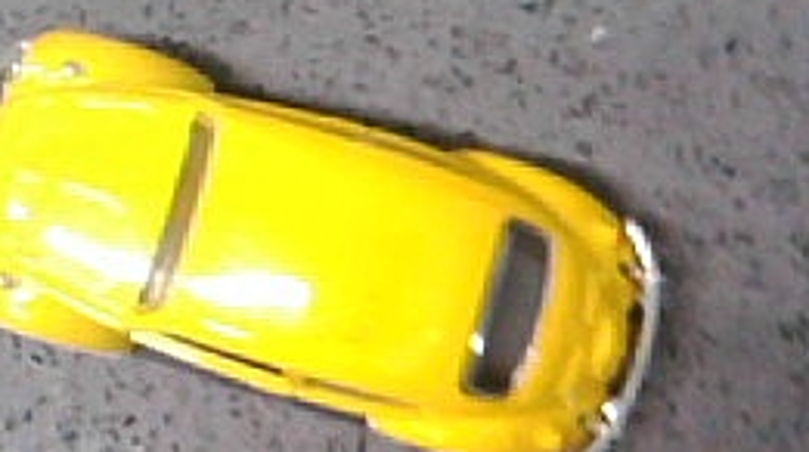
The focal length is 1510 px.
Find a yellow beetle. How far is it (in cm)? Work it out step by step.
Location: (444, 295)
Edges: (260, 388), (341, 119)
Apparent span = sqrt((341 - 260)**2 + (388 - 119)**2) = 281 px
Real span ~ 4.1 cm
Distance from the camera = focal length * real span / apparent span = 1510 * 4.1 / 281 = 22.0 cm
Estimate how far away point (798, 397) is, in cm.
25.0
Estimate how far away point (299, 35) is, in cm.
25.4
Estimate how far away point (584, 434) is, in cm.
23.5
